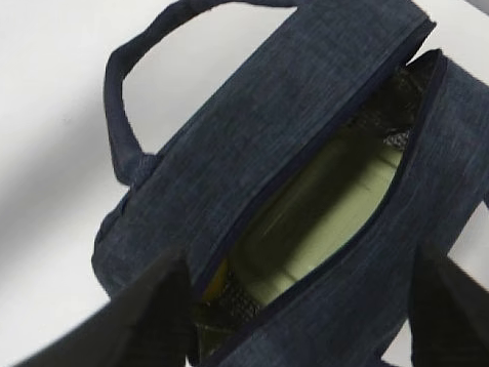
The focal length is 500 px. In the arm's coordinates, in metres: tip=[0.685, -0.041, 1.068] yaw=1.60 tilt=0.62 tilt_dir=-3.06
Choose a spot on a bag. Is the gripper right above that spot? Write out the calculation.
Bag: pixel (326, 113)
Going straight down, the gripper lands at: (303, 277)
Offset right in the image ≈ 0.012 m
Offset up in the image ≈ 0.072 m
Image right, in the arm's axes = (cos(yaw), sin(yaw)) = (cos(1.60), sin(1.60)) = (-0.029, 1.000)
Image up, in the arm's axes = (-sin(yaw), cos(yaw)) = (-1.000, -0.029)
Move = offset right · image right + offset up · image up = 0.012 · (-0.029, 1.000) + 0.072 · (-1.000, -0.029) = (-0.072, 0.010) m
Goal = tip + move = (0.685, -0.041) + (-0.072, 0.010) = (0.613, -0.031) m
Distance to move = √((-0.072)² + 0.010²) = 0.073 m
Lined up (within 0.02 m)? 0.073 ≥ 0.02, so no
